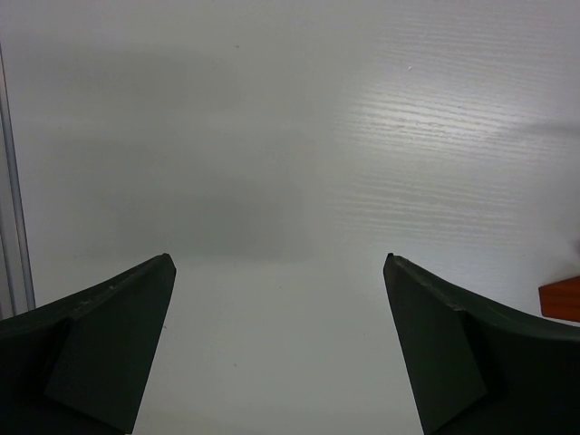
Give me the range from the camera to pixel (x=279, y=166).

Roughly 25.8 cm

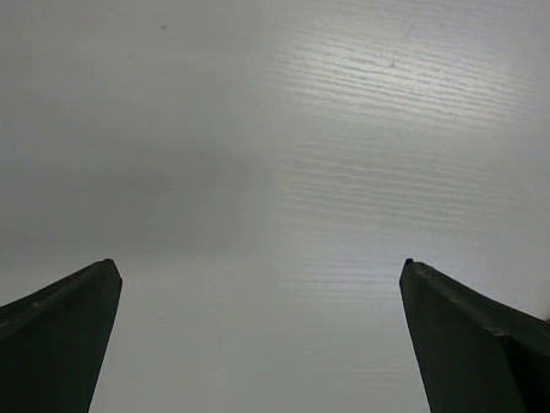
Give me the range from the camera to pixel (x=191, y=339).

Roughly 28.1 cm

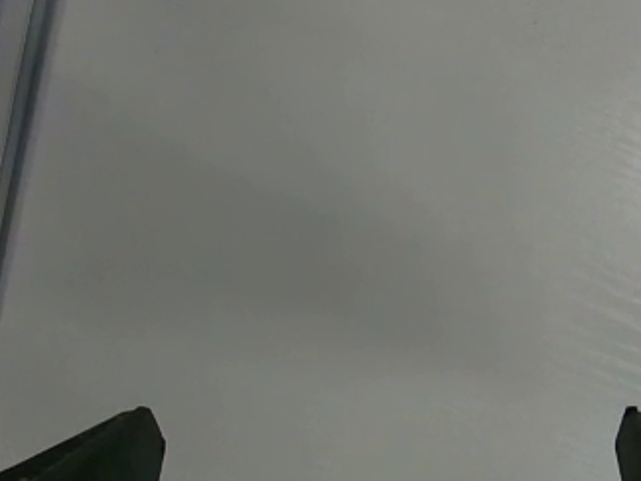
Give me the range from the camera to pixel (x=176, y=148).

Roughly 27.1 cm

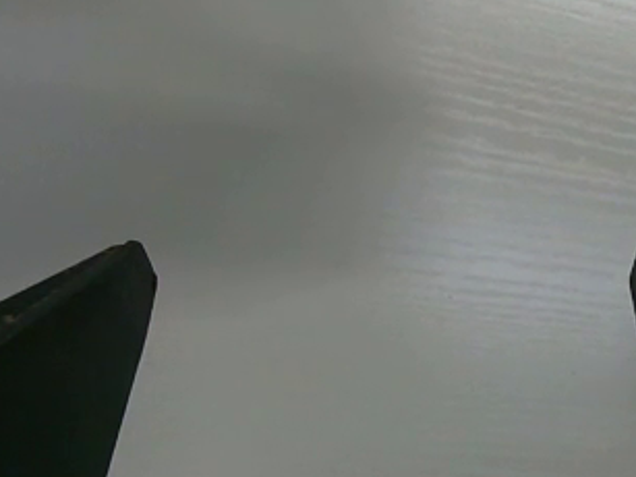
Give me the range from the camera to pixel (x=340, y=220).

Roughly 23.3 cm

